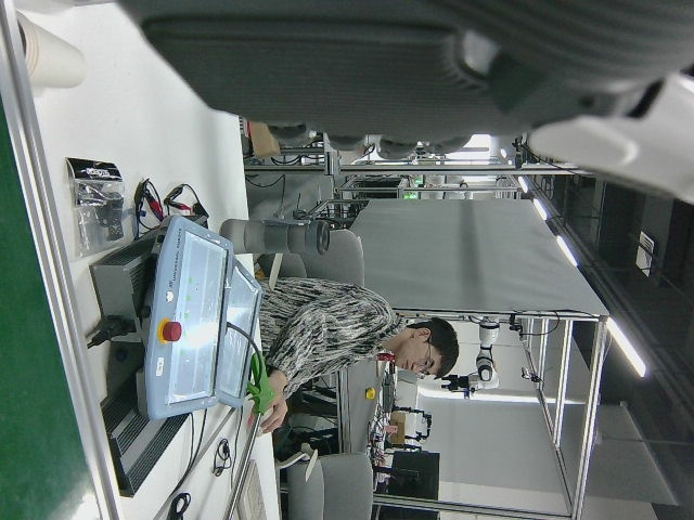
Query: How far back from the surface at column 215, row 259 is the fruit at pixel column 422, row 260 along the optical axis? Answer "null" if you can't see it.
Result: null
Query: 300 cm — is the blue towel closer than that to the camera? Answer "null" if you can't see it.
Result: null
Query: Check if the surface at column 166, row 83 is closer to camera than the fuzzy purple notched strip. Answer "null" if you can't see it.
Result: null
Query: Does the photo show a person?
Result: yes
